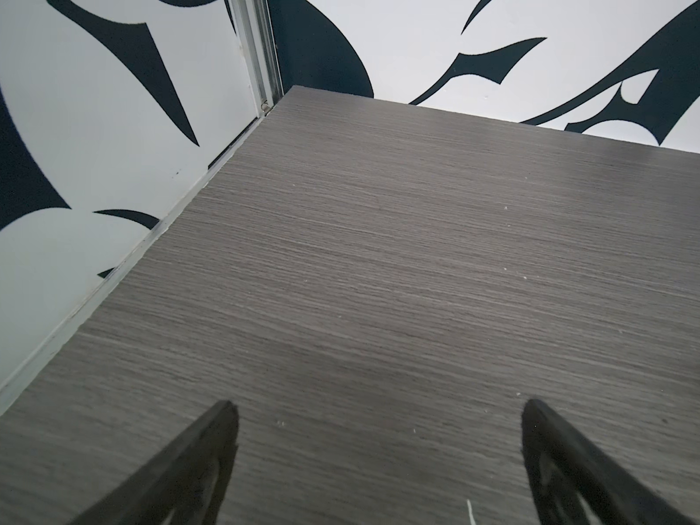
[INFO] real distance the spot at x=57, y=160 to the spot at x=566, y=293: 38.0 centimeters
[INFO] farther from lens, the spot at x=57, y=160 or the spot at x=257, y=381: The spot at x=57, y=160
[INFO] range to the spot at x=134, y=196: 28.0 centimeters
